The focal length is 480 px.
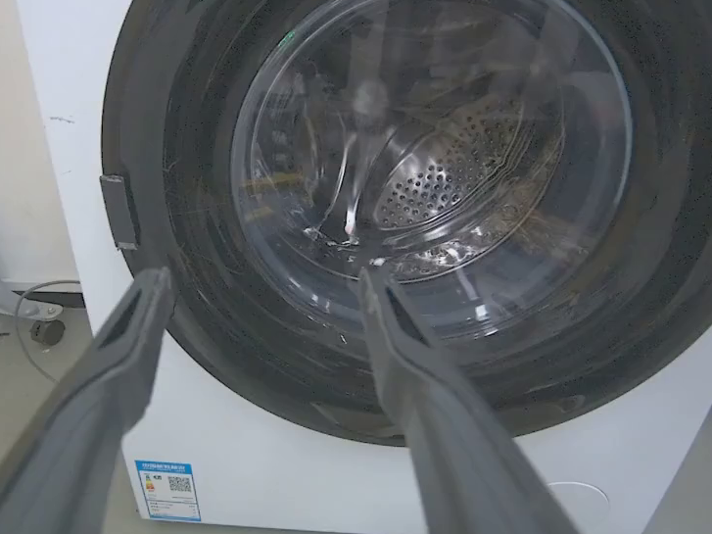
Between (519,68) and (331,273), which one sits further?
(331,273)

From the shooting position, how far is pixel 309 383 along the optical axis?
43.8 centimetres

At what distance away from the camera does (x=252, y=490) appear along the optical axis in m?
0.551

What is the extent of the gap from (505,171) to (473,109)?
64 millimetres

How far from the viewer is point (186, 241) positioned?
375mm

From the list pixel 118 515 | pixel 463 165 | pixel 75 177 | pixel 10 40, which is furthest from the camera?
pixel 10 40

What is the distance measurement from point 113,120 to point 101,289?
170 mm

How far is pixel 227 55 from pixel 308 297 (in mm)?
224

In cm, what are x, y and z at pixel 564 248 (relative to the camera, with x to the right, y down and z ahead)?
(17.4, -1.6, 43.6)

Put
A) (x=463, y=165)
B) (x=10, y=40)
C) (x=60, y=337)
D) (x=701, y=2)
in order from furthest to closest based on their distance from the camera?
(x=60, y=337) → (x=10, y=40) → (x=463, y=165) → (x=701, y=2)

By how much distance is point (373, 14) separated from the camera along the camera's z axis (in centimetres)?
33.7

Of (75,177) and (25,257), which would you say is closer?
(75,177)

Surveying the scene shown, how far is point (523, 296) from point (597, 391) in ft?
0.320

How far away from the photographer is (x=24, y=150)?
0.851 m

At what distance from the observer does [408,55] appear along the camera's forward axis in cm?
36.3

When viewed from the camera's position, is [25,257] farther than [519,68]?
Yes

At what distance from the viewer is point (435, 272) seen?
18.35 inches

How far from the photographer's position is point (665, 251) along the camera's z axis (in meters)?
0.390

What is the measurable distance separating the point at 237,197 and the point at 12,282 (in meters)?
0.917

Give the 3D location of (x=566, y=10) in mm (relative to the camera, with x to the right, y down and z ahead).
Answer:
(141, -173, 337)

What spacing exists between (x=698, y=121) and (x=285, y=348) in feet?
1.146

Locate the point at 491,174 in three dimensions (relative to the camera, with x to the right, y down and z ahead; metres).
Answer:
(0.114, -0.079, 0.433)

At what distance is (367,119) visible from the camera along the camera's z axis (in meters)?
0.394
